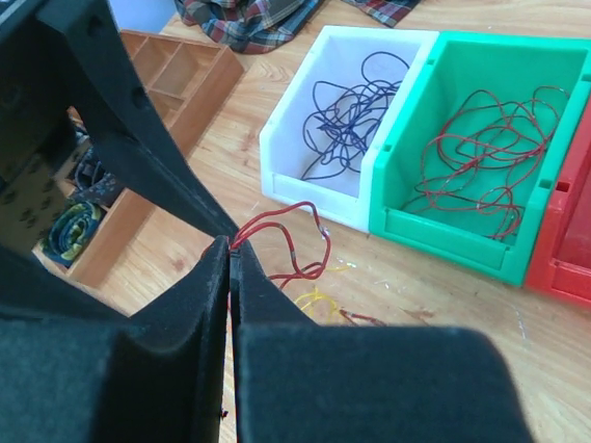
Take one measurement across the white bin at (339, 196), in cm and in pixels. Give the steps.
Real size ≈ 17.8 cm
Edges: (307, 200), (369, 28)
Apparent size = √((369 - 307)² + (200 - 28)²) = 183 px
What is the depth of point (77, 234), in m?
0.555
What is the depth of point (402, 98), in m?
0.373
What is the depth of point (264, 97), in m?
0.569
